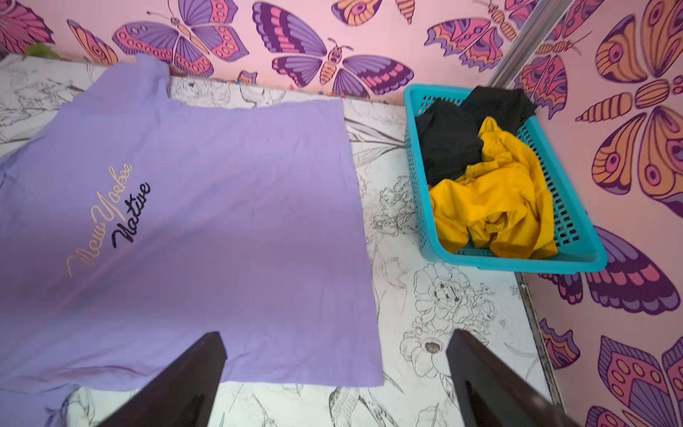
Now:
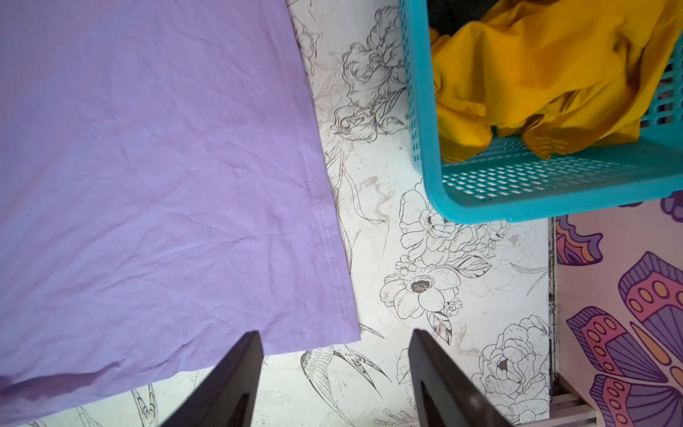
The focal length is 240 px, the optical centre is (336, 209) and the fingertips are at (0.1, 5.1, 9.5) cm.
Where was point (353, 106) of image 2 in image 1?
[384, 215]
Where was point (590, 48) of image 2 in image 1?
[500, 193]
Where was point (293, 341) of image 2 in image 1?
[328, 374]
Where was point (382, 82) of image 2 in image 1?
[401, 207]
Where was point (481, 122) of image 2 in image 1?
[461, 231]
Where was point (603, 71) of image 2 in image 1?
[514, 206]
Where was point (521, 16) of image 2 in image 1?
[470, 182]
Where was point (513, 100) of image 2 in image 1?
[469, 210]
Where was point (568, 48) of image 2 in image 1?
[491, 192]
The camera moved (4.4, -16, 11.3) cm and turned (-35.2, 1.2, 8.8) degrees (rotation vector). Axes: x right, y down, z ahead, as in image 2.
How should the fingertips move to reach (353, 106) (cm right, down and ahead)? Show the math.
Same point in image 1: (384, 215)
Lens distortion: small, but non-square pixels can throw off triangulation
Depth ≈ 26.6 cm
Right of the camera ≈ 1.9 cm
Down from the camera ≈ -10.7 cm
From the fingertips = (right, down, depth) − fingertips = (1.9, -10.7, 26.6) − (0.1, 5.1, 9.5) = (1.8, -15.8, 17.1) cm
Would the fingertips close on that exact spot? no
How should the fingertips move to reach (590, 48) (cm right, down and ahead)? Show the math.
Same point in image 1: (500, 193)
Lens distortion: small, but non-square pixels can throw off triangulation
Depth ≈ 16.4 cm
Right of the camera ≈ 17.5 cm
Down from the camera ≈ -10.3 cm
From the fingertips = (right, down, depth) − fingertips = (17.5, -10.3, 16.4) − (0.1, 5.1, 9.5) = (17.4, -15.4, 6.9) cm
Would the fingertips close on that exact spot? no
